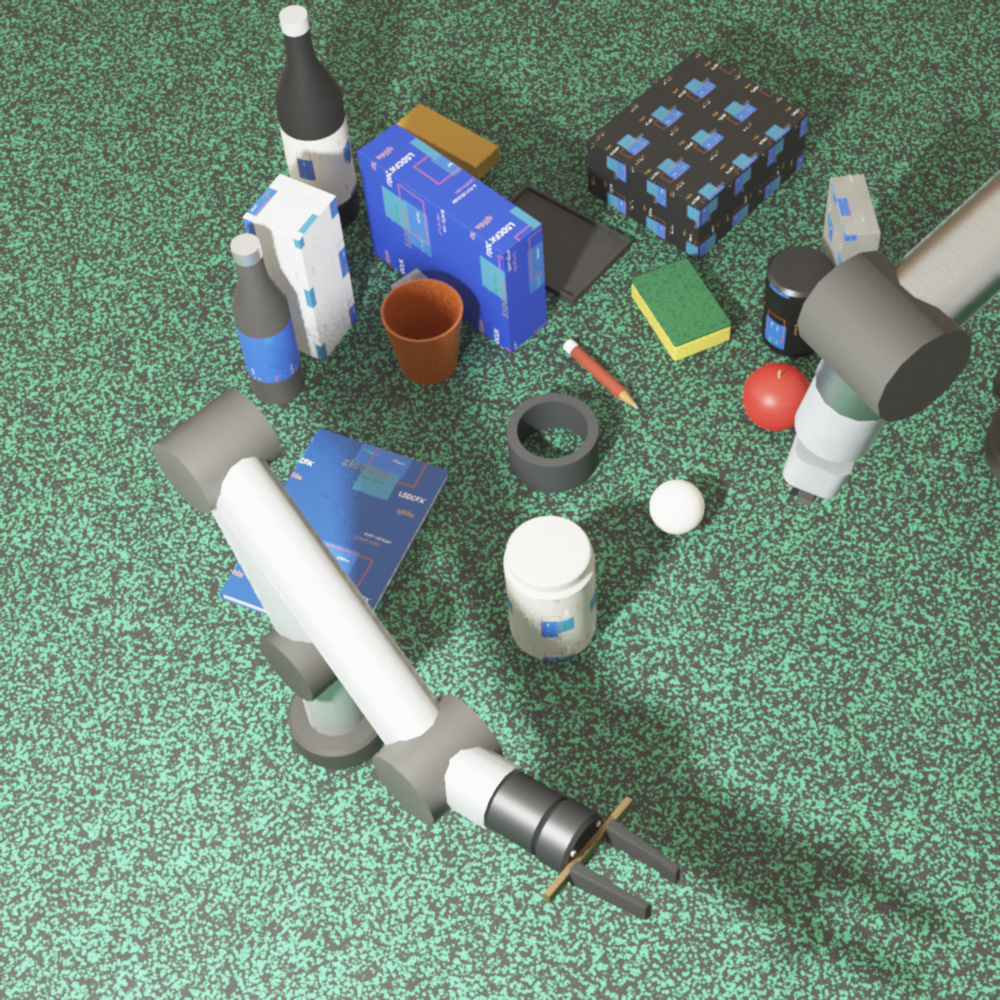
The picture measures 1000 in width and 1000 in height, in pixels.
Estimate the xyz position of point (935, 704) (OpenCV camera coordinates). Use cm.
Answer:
(42.8, 20.1, 188.5)

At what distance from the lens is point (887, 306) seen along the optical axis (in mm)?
1540

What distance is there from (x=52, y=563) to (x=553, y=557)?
0.563 meters

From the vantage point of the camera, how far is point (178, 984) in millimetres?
1764

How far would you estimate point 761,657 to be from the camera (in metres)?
1.926

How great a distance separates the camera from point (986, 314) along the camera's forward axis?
7.094 ft

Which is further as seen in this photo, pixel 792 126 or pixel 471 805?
pixel 792 126

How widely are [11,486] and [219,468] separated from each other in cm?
59.0

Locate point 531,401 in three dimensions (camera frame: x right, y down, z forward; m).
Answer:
(0.034, -0.106, 2.066)

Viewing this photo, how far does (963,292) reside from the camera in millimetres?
1555

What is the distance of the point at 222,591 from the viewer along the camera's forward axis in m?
1.993

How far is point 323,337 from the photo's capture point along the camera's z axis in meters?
2.150

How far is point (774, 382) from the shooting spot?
2.038 meters

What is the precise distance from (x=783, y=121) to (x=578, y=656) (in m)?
0.711

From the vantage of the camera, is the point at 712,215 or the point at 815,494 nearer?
the point at 815,494

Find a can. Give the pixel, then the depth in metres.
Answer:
(789, 297), 2.058 metres

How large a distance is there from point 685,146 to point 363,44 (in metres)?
0.500

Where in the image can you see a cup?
[421,320]

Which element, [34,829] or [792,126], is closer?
[34,829]
